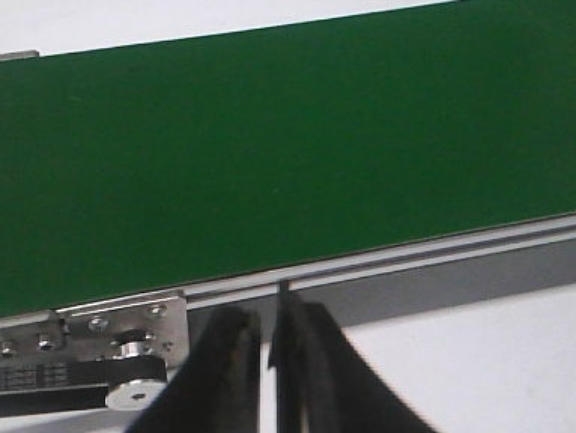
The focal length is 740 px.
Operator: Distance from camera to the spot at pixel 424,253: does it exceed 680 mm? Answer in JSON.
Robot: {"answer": false}
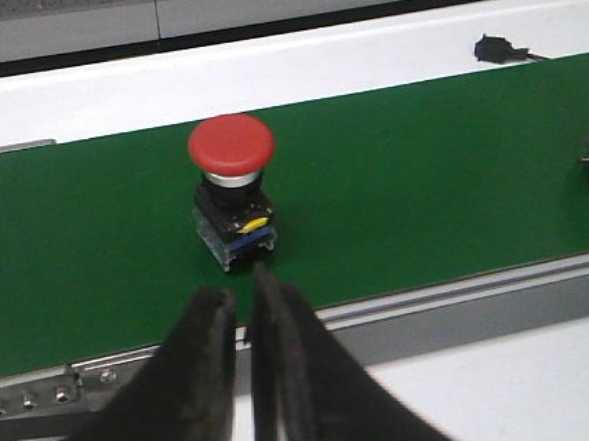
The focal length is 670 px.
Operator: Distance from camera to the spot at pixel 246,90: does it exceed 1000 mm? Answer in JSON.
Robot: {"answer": false}
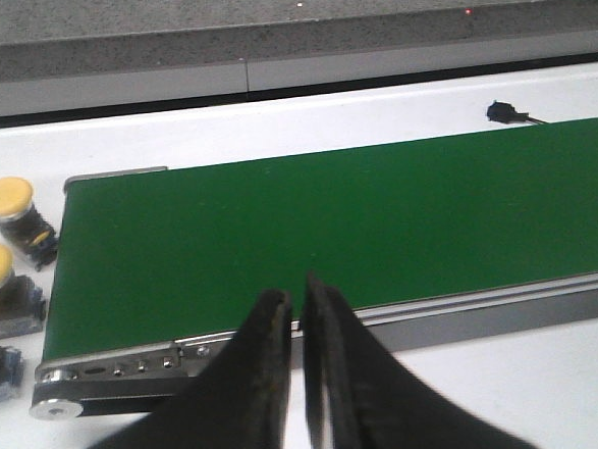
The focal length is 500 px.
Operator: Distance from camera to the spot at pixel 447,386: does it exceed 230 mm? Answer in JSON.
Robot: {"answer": true}
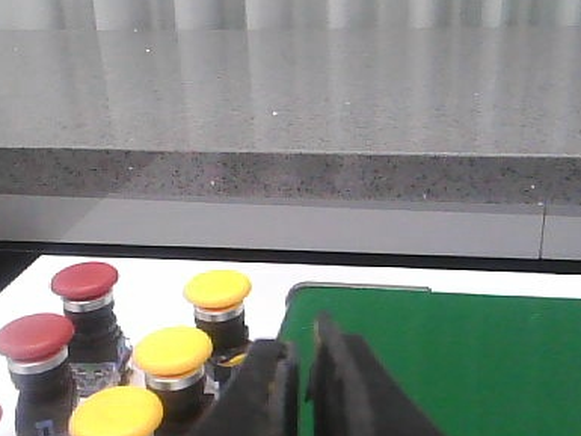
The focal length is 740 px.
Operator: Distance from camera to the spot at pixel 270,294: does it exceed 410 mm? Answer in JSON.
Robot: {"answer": true}
